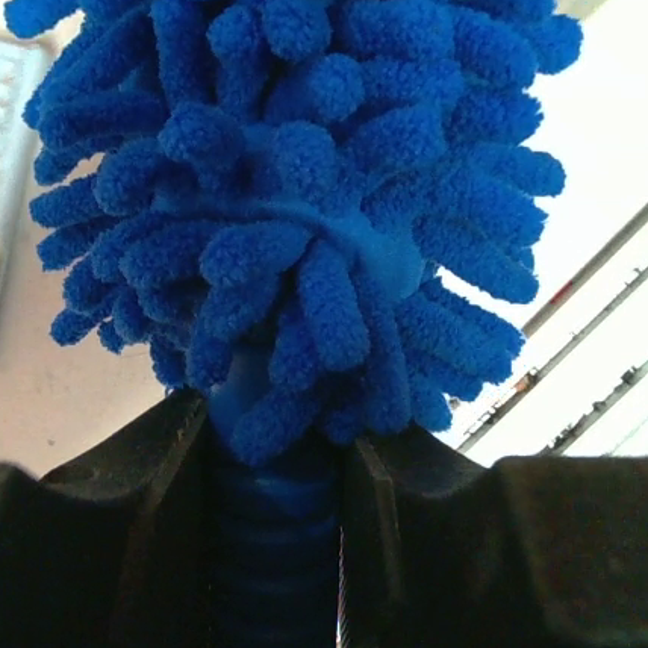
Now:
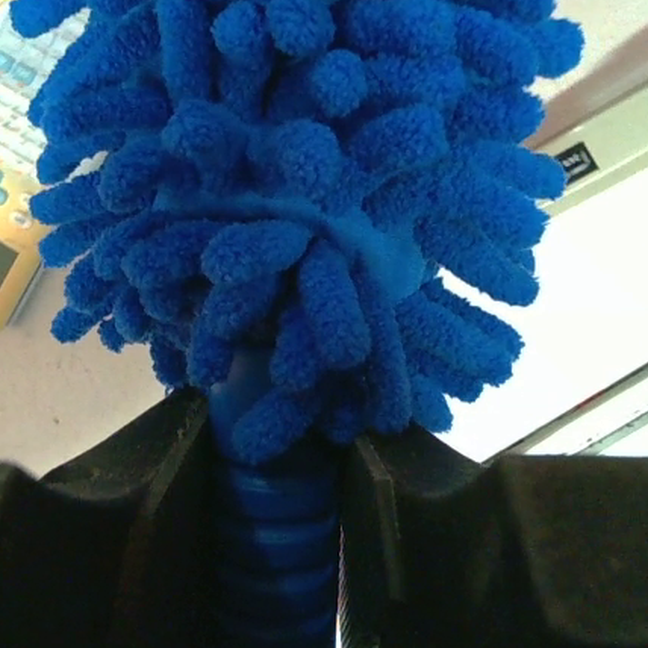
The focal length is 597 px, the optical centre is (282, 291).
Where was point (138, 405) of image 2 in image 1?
[123, 408]
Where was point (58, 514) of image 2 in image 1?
on the gripper
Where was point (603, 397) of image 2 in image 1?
[571, 287]
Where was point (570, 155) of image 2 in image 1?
hidden
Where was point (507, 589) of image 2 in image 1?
on the gripper
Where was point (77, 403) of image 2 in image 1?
[66, 420]
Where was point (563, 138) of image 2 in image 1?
hidden
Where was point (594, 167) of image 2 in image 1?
hidden
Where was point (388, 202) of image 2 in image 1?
moved
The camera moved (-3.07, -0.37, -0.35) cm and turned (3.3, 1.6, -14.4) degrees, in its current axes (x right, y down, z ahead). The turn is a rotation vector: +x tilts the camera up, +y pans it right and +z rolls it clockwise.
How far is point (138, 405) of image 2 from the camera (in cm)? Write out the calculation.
Same point in image 1: (123, 408)
Lens distortion: small
Without the rotation = (123, 408) rotated by (-3.3, -1.6, 14.4) degrees = (74, 398)
Disparity in x = 74 - 138 = -64 px
Pixels from centre = 74 - 282 = -208 px
Depth = (focal length * move right - pixels from centre * move ahead) / disparity = (597 * (-3.07) - (-208) * (-0.35)) / (-64) = (-1832.79 - 72.8) / (-64) = -1905.59 / (-64) = 29.8 cm
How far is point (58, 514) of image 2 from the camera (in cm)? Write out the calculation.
Same point in image 1: it moves with the camera, so can't triangulate
Depth ≈ 4.2 cm
